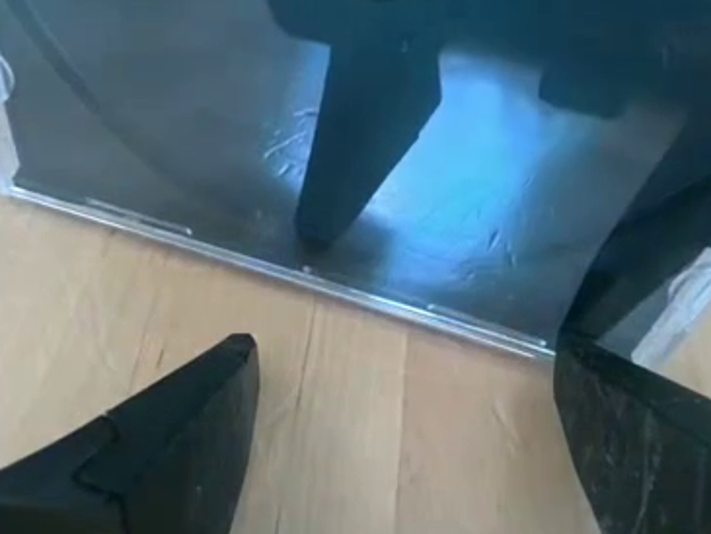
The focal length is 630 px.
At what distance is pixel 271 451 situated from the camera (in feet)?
0.313

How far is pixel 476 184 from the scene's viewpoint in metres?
0.090

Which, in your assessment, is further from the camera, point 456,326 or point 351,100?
point 456,326

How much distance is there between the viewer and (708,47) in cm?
7.1

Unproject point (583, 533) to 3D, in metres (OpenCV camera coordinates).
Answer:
(0.035, 0.041, 0.096)

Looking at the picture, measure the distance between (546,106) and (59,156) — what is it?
7.8 centimetres

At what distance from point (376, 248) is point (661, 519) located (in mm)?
55

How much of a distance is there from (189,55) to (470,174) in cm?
4.2

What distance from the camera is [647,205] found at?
0.086 m

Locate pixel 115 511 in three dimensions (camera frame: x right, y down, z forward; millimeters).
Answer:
(-22, 22, 56)

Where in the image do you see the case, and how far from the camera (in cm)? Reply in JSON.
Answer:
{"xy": [371, 145], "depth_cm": 9.1}

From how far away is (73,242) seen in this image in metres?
0.108

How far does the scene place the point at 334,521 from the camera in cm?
9.2

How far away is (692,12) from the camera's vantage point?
68 millimetres

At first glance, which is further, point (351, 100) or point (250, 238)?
point (250, 238)

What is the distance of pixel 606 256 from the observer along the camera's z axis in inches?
3.68
